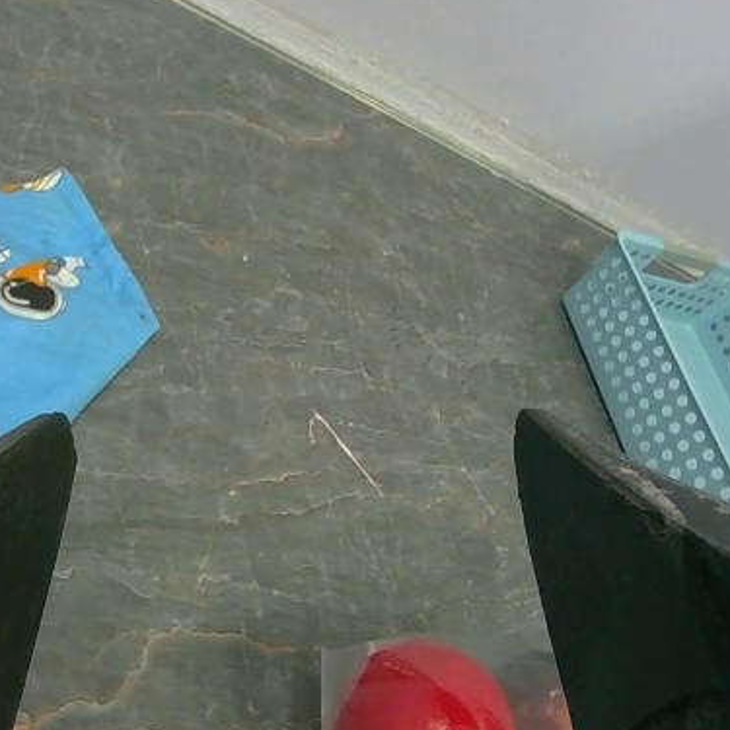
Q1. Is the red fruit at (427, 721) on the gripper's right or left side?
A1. Right.

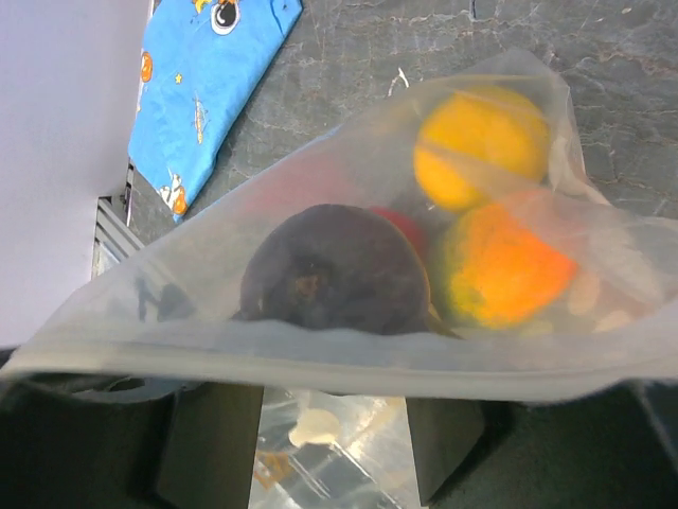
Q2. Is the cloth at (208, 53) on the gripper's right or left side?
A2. Left.

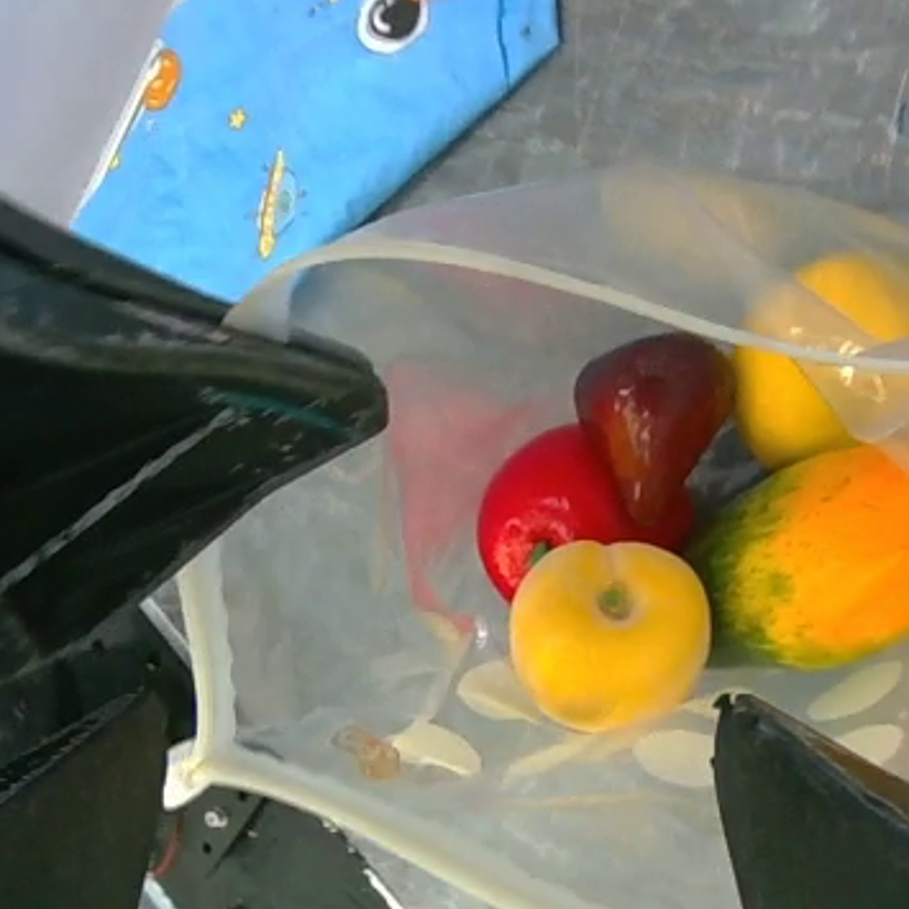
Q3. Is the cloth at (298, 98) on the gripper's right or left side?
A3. Left.

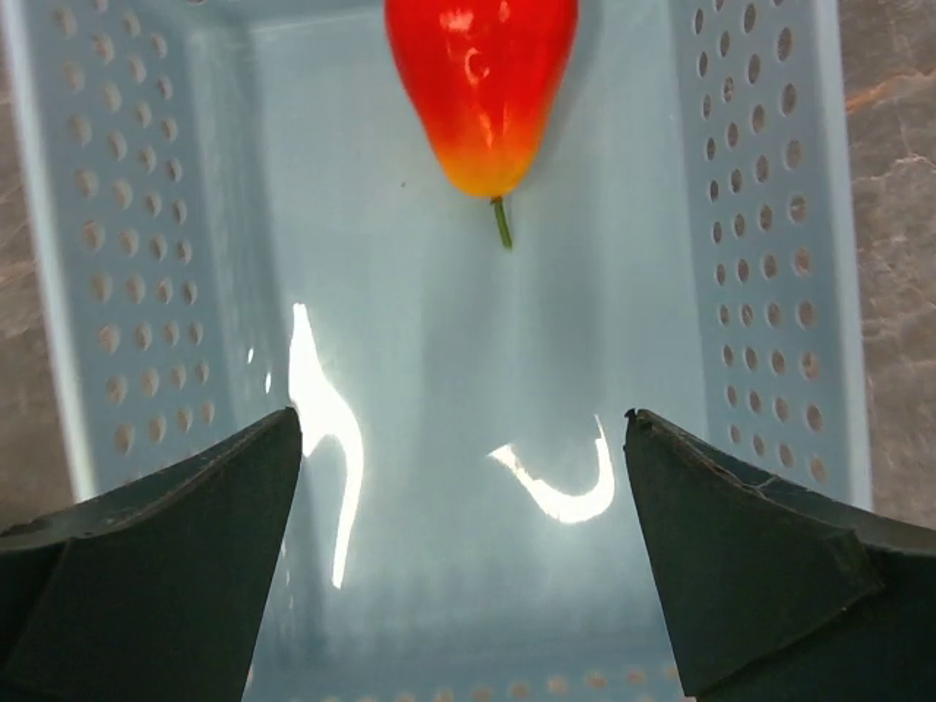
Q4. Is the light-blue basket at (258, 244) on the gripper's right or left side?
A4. Left.

